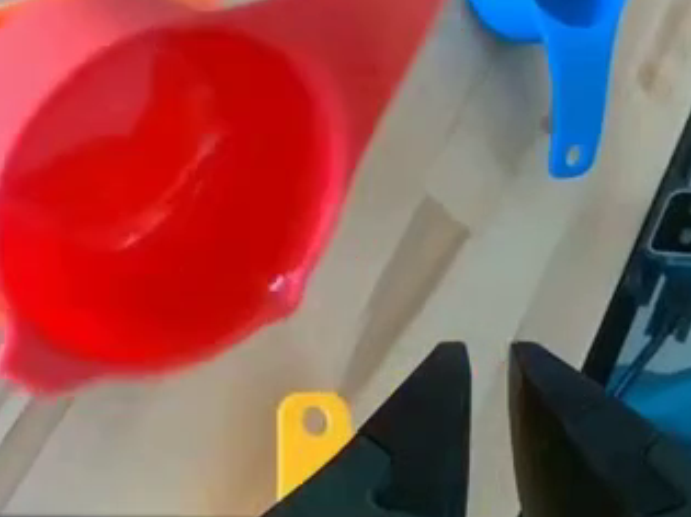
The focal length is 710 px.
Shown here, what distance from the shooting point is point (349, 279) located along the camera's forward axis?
1.011ft

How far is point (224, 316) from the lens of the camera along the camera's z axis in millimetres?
169

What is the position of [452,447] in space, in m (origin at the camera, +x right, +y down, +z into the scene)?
(0.011, 0.019, 0.071)

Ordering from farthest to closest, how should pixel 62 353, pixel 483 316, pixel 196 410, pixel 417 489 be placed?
1. pixel 483 316
2. pixel 196 410
3. pixel 62 353
4. pixel 417 489

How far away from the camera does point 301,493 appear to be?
64 mm

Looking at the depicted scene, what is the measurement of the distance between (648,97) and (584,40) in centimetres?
10.9

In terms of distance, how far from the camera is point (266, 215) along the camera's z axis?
0.173m

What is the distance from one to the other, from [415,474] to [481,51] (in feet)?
1.003

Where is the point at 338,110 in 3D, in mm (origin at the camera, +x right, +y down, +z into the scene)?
(-1, -34, 163)

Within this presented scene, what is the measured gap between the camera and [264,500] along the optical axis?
0.291 m

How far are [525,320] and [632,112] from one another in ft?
0.463

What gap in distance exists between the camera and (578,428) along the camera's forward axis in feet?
0.242

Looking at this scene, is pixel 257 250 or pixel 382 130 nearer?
pixel 257 250

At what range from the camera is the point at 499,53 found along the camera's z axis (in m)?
0.344

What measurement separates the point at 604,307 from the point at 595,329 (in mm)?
14

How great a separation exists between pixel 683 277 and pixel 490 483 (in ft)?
0.496

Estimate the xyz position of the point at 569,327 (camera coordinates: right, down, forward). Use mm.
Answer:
(120, 37, 368)

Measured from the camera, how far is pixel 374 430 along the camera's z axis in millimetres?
75

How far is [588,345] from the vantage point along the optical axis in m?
0.375

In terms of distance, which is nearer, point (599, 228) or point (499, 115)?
point (499, 115)

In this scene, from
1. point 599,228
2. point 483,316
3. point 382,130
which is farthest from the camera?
point 599,228

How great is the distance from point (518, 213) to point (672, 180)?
12.0 centimetres

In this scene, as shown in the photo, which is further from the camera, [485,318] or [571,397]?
[485,318]
